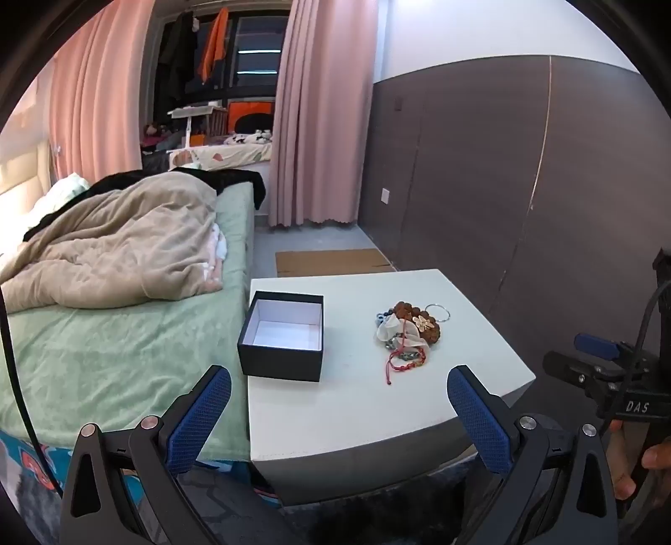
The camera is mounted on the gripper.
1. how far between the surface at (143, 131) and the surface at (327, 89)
roughly 1.9 m
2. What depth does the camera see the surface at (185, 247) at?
roughly 0.5 m
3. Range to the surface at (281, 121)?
roughly 1.4 m
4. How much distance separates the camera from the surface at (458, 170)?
roughly 0.9 m
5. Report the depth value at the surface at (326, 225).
roughly 2.0 m
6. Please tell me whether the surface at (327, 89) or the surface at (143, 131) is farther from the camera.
the surface at (143, 131)
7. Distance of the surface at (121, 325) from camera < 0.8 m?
yes
